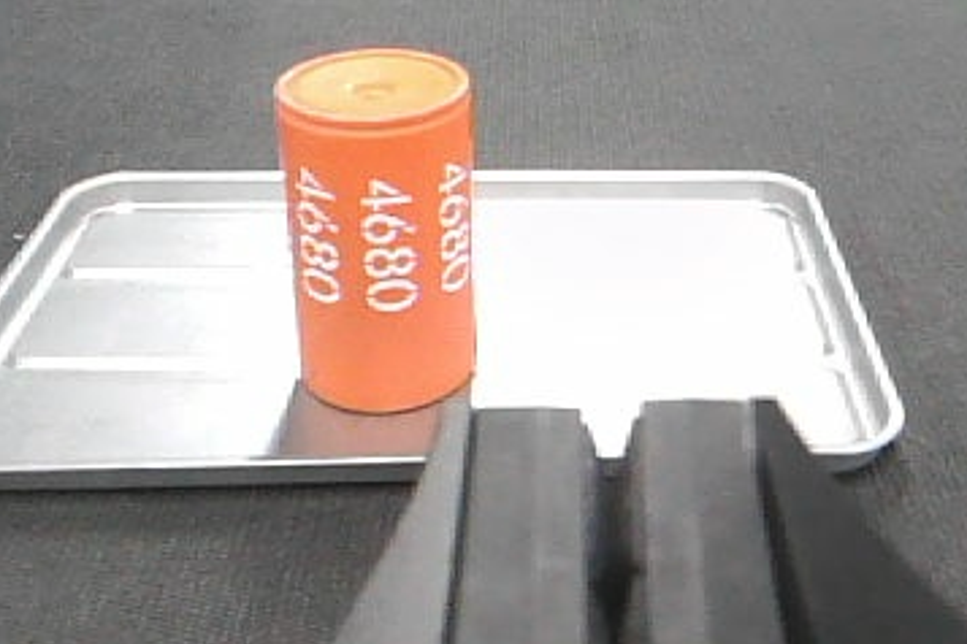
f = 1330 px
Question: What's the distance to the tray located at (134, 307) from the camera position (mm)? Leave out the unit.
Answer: 369

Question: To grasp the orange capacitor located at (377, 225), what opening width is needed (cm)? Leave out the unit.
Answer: 4.2

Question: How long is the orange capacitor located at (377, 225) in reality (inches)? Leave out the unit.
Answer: 3.5

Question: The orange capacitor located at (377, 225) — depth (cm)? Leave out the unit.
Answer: 30.6

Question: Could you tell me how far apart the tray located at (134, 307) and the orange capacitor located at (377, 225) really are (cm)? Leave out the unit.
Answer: 10.3

